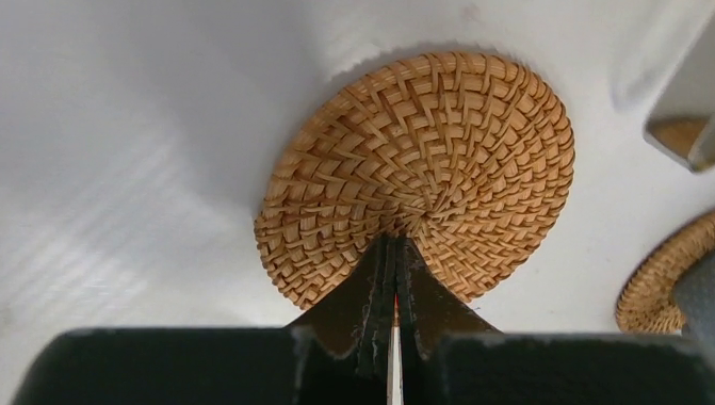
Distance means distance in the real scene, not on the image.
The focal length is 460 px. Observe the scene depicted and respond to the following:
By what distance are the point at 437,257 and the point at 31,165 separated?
113 mm

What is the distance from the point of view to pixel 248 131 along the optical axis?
119mm

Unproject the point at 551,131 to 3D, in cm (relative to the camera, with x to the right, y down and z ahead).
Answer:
(6.1, -2.2, 14.0)

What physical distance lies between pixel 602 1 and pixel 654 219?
119 millimetres

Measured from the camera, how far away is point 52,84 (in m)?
0.10

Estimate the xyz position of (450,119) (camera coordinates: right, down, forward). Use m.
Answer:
(0.026, -0.023, 0.127)

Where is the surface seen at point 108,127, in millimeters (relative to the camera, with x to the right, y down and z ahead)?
(-56, -17, 109)

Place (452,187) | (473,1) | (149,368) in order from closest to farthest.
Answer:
(149,368), (473,1), (452,187)

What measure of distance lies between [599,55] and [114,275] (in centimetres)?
15.6

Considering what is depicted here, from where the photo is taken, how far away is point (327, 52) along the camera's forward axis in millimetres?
112

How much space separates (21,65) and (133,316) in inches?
3.05

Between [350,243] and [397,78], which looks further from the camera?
[350,243]

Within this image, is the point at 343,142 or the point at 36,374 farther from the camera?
the point at 343,142

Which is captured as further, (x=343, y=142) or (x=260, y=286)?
(x=260, y=286)

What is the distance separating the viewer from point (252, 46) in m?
0.11

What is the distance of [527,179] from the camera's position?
14.7 centimetres

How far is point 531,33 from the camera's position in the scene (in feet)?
0.41

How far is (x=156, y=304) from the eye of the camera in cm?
14.5

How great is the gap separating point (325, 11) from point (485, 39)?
45 mm

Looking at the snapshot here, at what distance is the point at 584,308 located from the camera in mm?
228

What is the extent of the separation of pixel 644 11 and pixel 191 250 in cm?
15.1

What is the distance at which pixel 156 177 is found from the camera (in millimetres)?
120

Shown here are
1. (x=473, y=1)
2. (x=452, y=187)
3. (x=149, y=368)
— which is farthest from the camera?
(x=452, y=187)
